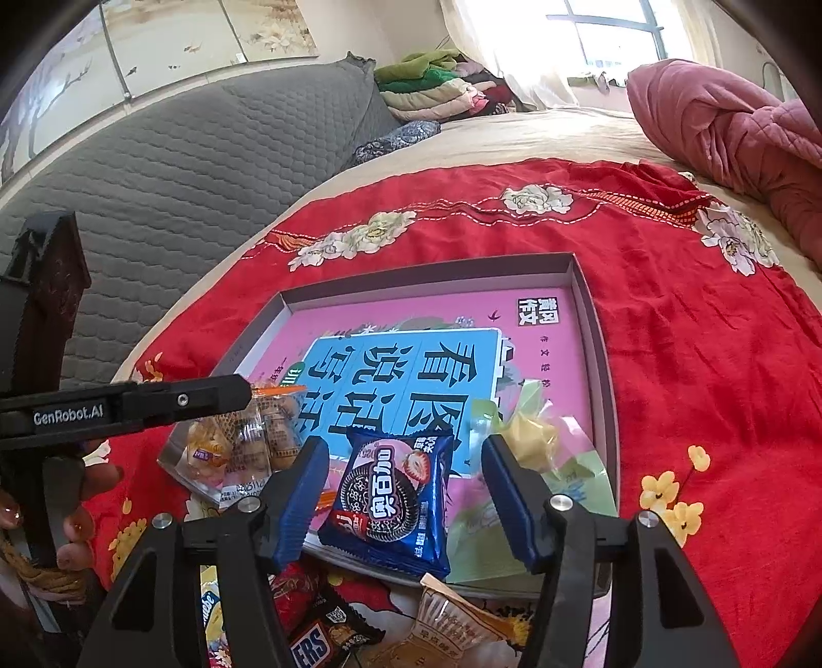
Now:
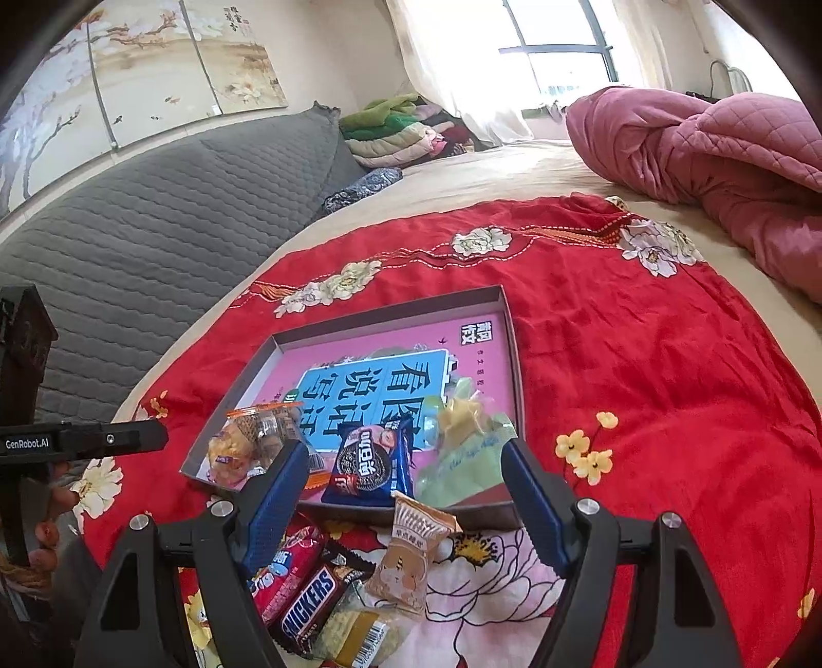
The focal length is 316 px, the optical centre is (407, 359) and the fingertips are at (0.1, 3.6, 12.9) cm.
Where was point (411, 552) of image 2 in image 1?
[439, 656]
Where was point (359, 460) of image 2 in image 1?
[373, 493]
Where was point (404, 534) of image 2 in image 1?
[432, 638]
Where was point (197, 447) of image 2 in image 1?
[178, 431]
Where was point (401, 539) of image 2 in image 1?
[427, 642]
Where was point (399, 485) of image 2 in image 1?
[429, 542]
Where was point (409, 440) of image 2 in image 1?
[446, 466]
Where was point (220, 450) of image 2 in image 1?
[200, 441]
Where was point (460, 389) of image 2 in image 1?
[525, 397]
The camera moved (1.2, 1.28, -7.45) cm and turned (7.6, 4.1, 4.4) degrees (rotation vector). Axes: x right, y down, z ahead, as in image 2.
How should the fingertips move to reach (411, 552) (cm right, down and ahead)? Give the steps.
In image 1: (439, 656)
Lens distortion: too large to triangulate
Depth by eye ≈ 13.0 cm
Right of the camera ≈ 0.2 cm
Down from the camera ≈ 9.2 cm
From the fingertips = (right, down, depth) - fingertips = (0.2, 9.2, 13.0) - (0.1, 3.6, 12.9) = (0.1, 5.6, 0.1) cm
Between the fingers? no
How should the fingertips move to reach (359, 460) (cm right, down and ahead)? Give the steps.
In image 1: (373, 493)
Lens distortion: small
Corrected for the turn = (373, 493) rotated by (-7.6, -4.1, -4.4) degrees = (360, 551)
Disparity in y = 551 - 460 = 91 px
Pixels from centre = 551 - 359 = 192 px
Depth = (focal length × move down - pixels from centre × move ahead) / disparity = (316 × 1.28 - 192 × (-7.45)) / 91 = (404.48 - (-1430.4)) / 91 = 1834.88 / 91 = 20.2 cm
Right of the camera ≈ -3.2 cm
Down from the camera ≈ 6.7 cm
From the fingertips = (right, down, depth) - fingertips = (-3.2, 6.7, 20.2) - (0.1, 3.6, 12.9) = (-3.3, 3.1, 7.3) cm
Between the fingers? no
